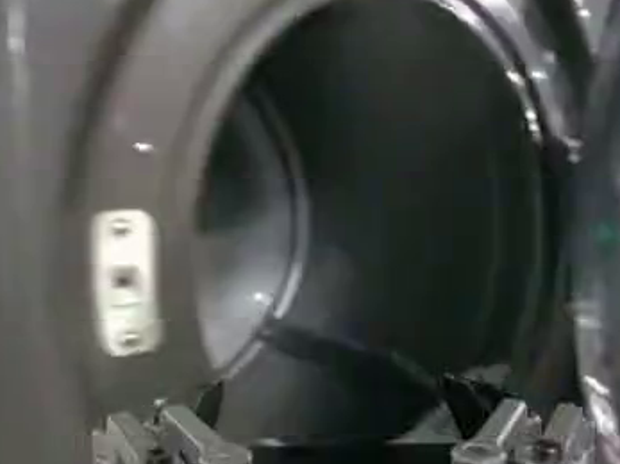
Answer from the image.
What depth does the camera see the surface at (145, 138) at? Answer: 14.0 inches
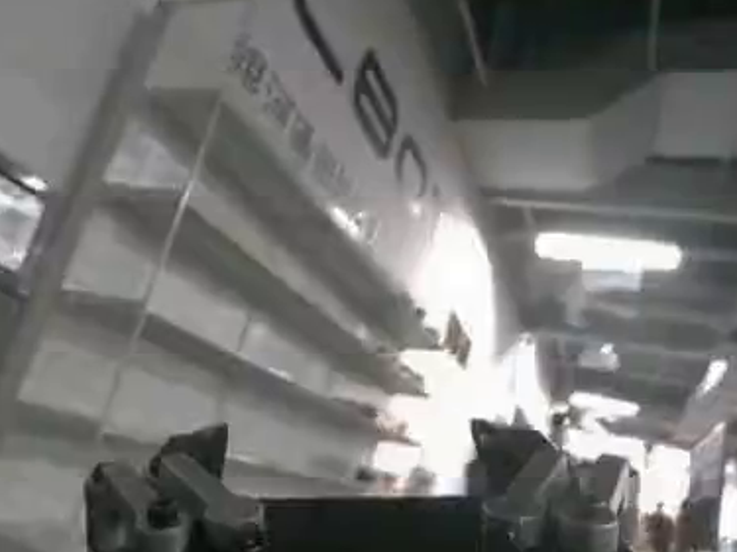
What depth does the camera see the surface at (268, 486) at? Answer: 115.0 inches
